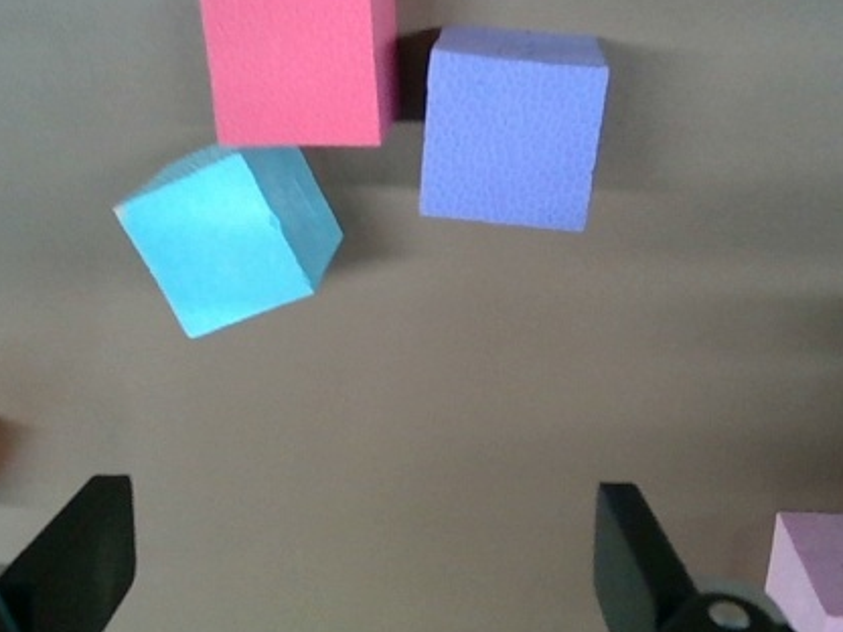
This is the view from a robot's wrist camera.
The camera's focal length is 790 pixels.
In this photo, the way the loose red cube at (x=294, y=55) must go, left or right, to reach the loose purple cube at (x=515, y=126) is right.
The tilted blue cube at (x=230, y=238), when compared with the loose purple cube at (x=515, y=126) in the photo, sits on the left.
Vertical direction in the photo, the tilted blue cube at (x=230, y=238) to the loose purple cube at (x=515, y=126): up.
Vertical direction in the photo, the tilted blue cube at (x=230, y=238) to the loose red cube at (x=294, y=55): up.
